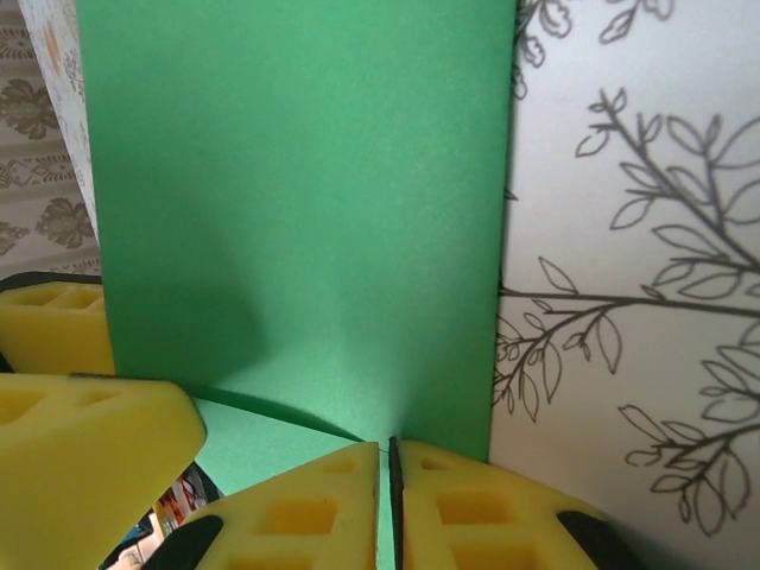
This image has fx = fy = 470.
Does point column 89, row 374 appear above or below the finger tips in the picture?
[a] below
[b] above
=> [b]
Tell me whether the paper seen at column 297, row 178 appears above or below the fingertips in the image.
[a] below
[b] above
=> [b]
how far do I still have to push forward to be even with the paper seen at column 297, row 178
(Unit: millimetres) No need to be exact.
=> 10 mm
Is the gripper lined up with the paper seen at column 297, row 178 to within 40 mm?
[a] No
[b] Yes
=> [a]
